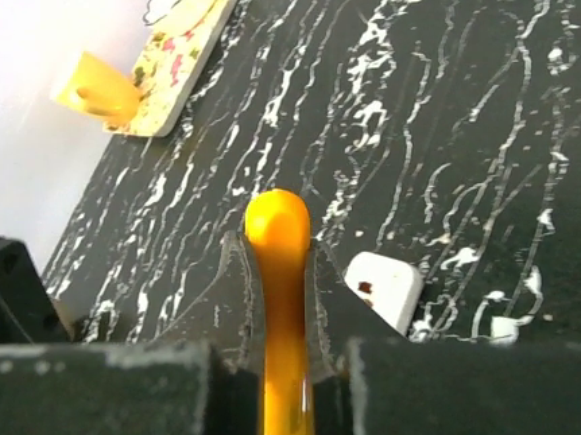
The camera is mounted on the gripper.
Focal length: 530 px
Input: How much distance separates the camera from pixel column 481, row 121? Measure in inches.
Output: 12.6 inches
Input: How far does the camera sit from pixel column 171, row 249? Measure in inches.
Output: 20.8 inches
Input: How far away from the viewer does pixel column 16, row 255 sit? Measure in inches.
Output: 9.4 inches
